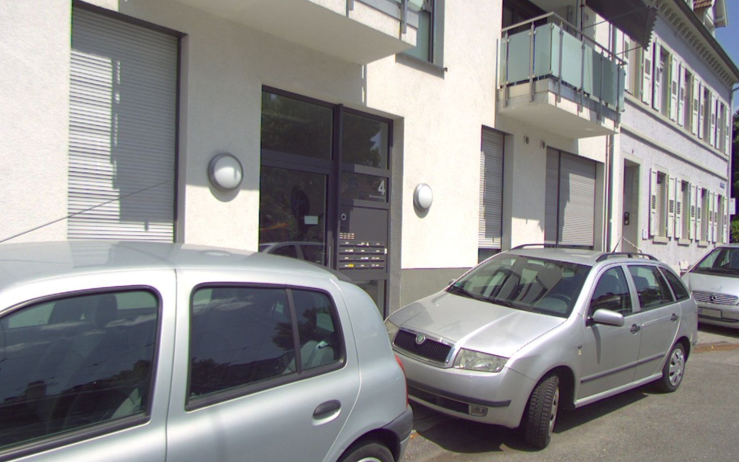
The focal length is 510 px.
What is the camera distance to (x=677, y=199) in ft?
54.0

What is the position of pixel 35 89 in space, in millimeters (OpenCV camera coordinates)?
(-2838, -1162, 4290)

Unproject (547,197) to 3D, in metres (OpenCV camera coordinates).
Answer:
(3.71, -0.66, 10.95)

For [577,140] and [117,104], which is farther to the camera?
[577,140]

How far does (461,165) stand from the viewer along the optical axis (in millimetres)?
8523

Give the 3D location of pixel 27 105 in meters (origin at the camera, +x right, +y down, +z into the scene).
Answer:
(-2.88, -1.02, 4.24)

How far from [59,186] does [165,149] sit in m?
1.12

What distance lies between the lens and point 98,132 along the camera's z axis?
482 centimetres

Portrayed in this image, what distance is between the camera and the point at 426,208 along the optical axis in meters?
7.90

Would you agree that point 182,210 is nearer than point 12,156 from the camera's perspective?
No

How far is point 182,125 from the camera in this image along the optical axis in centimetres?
527

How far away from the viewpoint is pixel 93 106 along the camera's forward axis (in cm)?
483

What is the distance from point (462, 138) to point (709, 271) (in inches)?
227

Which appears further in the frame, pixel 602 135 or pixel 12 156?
pixel 602 135

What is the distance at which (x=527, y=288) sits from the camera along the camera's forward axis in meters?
6.07

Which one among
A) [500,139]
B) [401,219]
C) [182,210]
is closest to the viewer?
[182,210]

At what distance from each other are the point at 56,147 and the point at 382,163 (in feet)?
14.9

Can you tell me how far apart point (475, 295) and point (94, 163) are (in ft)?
12.4

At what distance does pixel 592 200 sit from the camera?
1243cm

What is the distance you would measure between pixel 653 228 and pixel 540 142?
22.3 feet

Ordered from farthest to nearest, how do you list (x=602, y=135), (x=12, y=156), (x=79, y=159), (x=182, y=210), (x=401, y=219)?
(x=602, y=135) → (x=401, y=219) → (x=182, y=210) → (x=79, y=159) → (x=12, y=156)

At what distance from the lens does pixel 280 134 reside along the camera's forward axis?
416 inches

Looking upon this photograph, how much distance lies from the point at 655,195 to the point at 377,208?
11.1 metres
